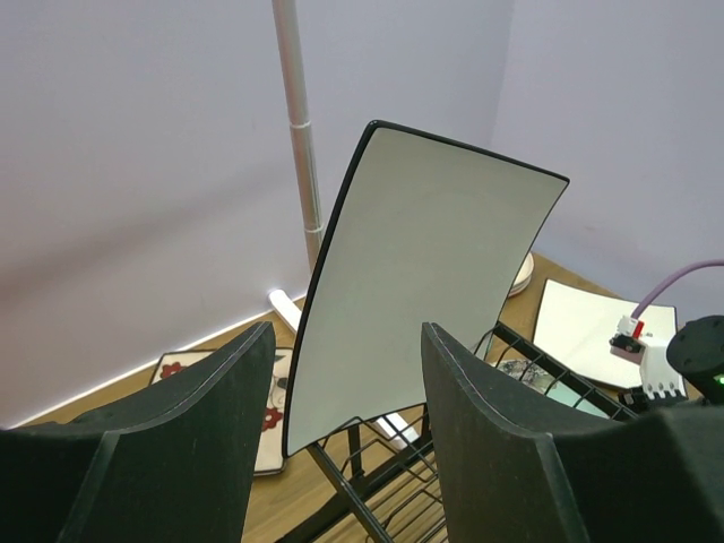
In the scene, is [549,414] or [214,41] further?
[214,41]

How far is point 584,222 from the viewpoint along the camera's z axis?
874mm

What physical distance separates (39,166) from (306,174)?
12.05 inches

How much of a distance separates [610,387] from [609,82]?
0.501m

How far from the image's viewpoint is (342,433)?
1.940ft

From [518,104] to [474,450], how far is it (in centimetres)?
93.4

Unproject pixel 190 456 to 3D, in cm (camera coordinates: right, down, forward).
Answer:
(-3.1, 3.2, 7.9)

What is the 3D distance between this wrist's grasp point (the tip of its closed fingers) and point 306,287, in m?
0.695

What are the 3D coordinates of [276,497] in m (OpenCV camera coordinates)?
(-0.105, 0.263, 0.525)

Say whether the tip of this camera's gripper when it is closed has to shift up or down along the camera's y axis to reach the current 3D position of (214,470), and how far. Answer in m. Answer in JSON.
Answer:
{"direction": "down", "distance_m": 0.021}

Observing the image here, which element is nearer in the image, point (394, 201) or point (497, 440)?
point (497, 440)

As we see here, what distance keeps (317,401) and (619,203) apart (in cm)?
75.0

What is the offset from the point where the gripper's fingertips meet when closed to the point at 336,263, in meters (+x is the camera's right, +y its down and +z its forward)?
(-0.010, -0.027, 0.100)

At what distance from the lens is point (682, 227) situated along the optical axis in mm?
738

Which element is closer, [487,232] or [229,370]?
[229,370]

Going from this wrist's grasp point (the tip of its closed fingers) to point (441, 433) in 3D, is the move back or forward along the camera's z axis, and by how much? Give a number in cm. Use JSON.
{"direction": "back", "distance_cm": 4.1}

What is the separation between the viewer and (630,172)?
769mm

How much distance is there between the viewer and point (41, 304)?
1.853 feet

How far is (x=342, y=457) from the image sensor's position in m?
0.564

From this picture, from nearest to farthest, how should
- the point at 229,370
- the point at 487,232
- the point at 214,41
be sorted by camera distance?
the point at 229,370 → the point at 487,232 → the point at 214,41

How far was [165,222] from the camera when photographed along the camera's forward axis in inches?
24.15

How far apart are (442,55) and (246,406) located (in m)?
0.793

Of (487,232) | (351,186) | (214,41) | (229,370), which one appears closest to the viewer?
(229,370)

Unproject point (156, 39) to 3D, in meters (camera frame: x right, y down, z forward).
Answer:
(-0.238, -0.272, 0.501)

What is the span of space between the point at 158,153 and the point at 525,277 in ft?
2.070

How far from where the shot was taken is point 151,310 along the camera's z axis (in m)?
0.663

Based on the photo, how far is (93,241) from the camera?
0.566 metres
